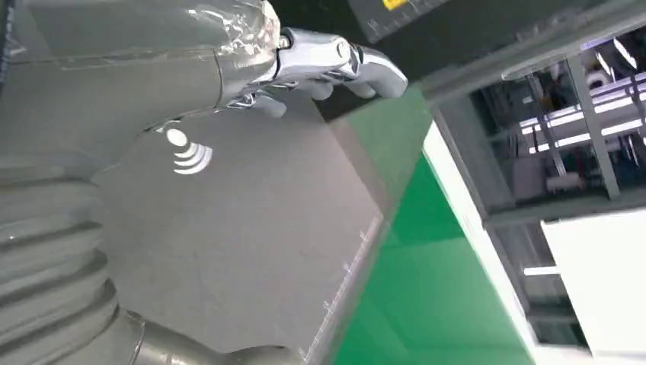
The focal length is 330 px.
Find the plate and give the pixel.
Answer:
(251, 228)

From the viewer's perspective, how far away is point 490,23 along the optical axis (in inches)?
9.66

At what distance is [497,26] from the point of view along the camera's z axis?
24.4 centimetres

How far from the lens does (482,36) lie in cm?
25.2

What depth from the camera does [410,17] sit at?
266mm

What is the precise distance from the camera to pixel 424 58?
279 mm

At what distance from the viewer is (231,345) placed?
0.722 feet
